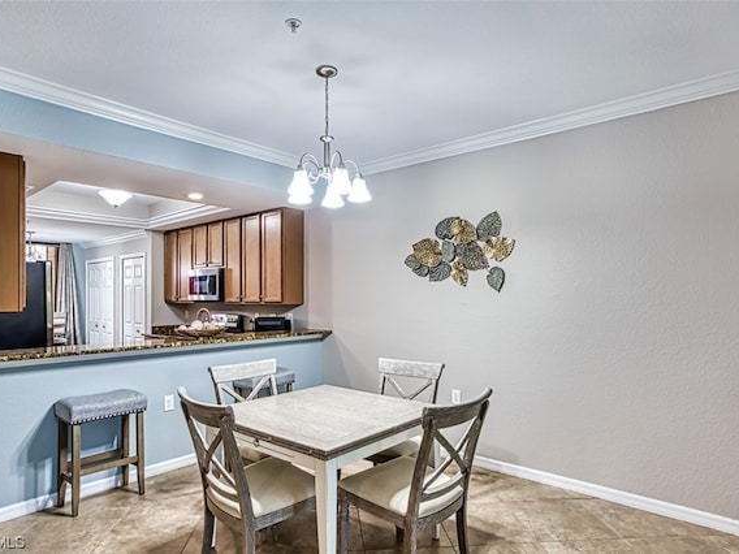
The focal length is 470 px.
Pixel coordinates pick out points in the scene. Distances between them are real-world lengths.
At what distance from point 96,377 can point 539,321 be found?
3.02m

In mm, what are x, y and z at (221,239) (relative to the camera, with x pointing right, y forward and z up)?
(-1758, 5530, 440)

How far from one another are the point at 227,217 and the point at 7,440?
10.6 feet

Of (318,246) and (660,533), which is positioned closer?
(660,533)

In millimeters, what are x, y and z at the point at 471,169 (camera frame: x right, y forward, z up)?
(784, 3645, 827)

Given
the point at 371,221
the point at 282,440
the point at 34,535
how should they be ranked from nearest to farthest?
the point at 282,440 → the point at 34,535 → the point at 371,221

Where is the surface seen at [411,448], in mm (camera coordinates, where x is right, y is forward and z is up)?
(239, 2686, -976)

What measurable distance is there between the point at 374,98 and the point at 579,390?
2.30 meters

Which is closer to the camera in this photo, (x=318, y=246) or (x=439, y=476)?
(x=439, y=476)

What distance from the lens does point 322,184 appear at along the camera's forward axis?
440 cm

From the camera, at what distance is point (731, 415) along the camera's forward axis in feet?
8.65

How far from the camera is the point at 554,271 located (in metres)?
3.25

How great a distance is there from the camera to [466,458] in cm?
211

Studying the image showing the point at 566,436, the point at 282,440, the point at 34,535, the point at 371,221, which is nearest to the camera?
the point at 282,440

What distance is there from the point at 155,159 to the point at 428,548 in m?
2.90

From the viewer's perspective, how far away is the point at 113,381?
3.14 m

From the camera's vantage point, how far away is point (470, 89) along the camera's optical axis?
9.00 feet

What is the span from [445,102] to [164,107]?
5.74 ft

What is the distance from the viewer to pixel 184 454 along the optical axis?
3.53 metres

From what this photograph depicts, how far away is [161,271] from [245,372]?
4.31m

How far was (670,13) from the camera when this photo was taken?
6.70 ft

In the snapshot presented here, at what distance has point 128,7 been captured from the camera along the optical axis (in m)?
1.90
